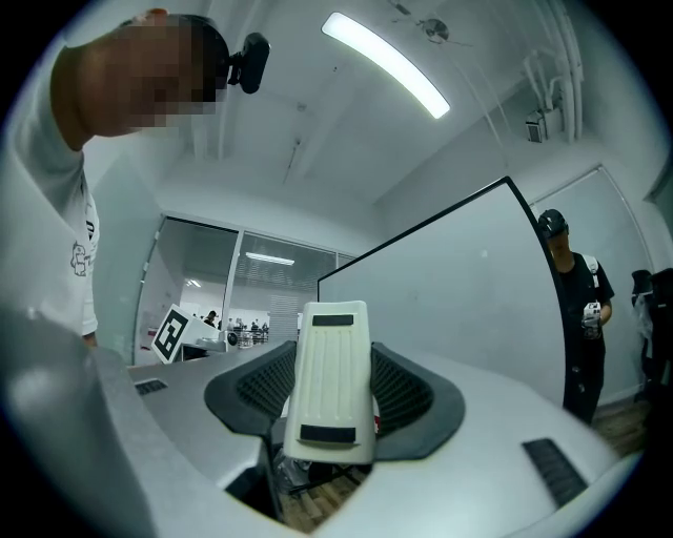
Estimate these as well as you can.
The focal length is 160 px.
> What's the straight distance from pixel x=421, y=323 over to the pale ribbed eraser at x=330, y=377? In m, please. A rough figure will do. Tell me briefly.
Around 0.54 metres, point to point.
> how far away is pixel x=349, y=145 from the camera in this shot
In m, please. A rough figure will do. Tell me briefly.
It's roughly 2.00 metres from the lens.
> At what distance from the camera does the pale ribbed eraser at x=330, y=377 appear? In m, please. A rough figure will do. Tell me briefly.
Around 0.09 metres.
